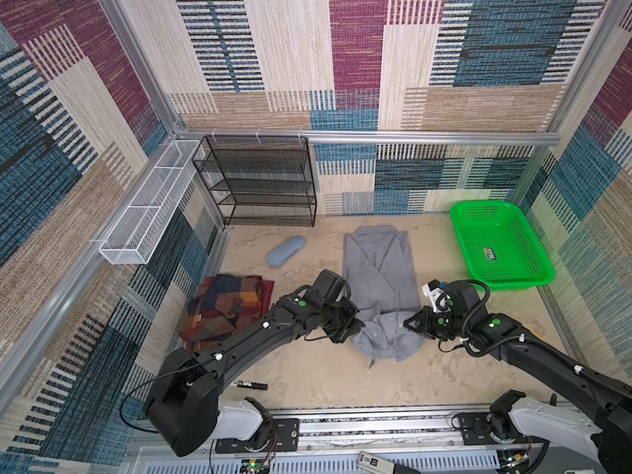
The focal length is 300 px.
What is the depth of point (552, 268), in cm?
99.1
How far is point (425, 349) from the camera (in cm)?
88.0
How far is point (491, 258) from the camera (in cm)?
109.1
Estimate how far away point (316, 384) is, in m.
0.831
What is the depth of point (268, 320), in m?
0.544
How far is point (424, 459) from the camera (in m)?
0.719
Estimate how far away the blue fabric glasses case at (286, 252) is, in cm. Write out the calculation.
Actual size ~ 17.2 cm
Opposite edges: (268, 266), (303, 237)
Apparent size = sqrt((303 - 268)**2 + (266 - 237)**2) = 45 px
Depth = focal length * actual size / apparent size = 300 * 17.2 / 45 = 114.7 cm
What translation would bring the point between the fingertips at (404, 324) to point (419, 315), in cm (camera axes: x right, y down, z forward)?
3.0, -3.4, -4.2
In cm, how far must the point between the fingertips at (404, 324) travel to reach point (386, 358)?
10.3
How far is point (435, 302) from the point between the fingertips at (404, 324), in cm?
11.5
